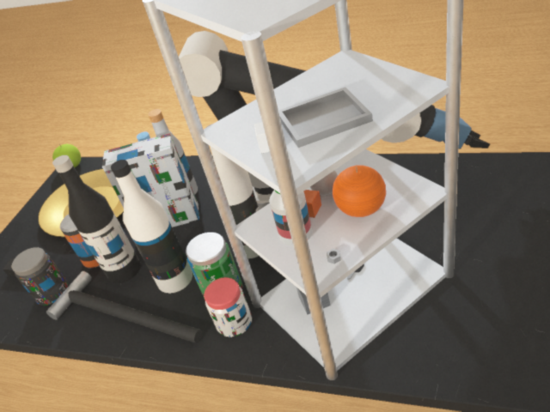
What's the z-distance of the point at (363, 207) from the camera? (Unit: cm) 79
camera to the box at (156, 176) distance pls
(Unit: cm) 113
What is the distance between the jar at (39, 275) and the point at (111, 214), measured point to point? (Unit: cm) 20
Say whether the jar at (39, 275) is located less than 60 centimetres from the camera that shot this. No
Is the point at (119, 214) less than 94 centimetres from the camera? No
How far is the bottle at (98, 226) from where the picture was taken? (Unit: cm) 102
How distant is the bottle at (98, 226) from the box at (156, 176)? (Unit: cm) 17
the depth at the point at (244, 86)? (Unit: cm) 101
